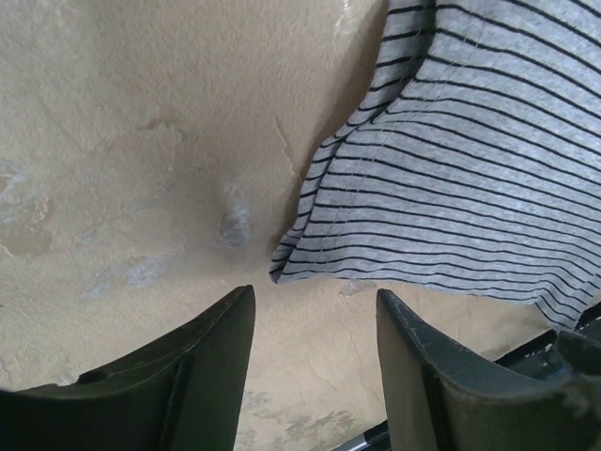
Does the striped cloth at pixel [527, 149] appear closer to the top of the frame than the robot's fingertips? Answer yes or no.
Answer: Yes
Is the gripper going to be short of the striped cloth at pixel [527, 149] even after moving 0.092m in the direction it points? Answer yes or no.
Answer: No
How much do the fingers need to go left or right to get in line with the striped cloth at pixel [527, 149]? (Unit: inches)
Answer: Right by 3.3in
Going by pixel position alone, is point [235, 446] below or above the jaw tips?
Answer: Below
